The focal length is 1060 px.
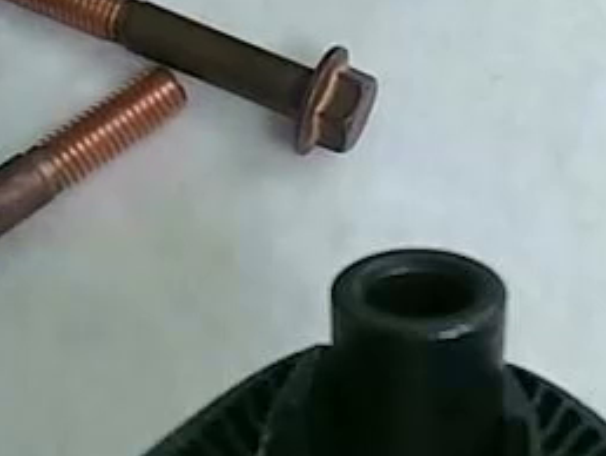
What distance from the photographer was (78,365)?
0.19 m

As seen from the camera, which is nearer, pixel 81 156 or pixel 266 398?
pixel 266 398

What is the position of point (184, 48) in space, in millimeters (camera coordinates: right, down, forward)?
(-21, -33, 198)

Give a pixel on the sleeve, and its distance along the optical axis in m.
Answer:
(412, 428), 0.121 m

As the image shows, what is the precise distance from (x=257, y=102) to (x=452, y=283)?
0.08 metres

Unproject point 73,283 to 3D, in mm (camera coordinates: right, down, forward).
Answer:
(-39, 10, 191)

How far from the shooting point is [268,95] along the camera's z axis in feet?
0.65

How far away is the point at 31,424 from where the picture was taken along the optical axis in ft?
0.60

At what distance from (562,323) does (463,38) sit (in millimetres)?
61

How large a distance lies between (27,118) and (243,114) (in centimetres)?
3.8

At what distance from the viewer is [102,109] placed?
195mm

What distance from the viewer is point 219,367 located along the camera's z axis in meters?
0.19

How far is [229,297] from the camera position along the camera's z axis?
191mm

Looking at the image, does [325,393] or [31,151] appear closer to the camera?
[325,393]

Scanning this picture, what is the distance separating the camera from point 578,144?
0.667 ft

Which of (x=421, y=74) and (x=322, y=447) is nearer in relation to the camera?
(x=322, y=447)

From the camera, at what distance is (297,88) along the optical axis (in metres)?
0.20
